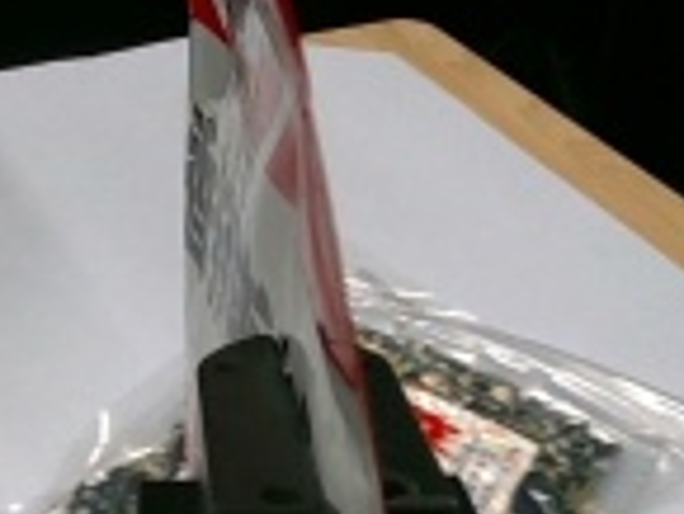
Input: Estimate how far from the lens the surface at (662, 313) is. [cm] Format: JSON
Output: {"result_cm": 48.8}
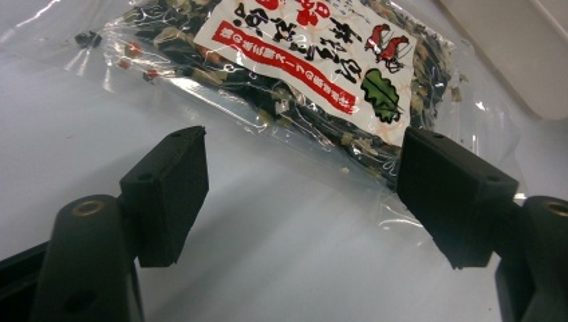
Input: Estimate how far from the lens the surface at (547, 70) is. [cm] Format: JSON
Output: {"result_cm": 22.0}
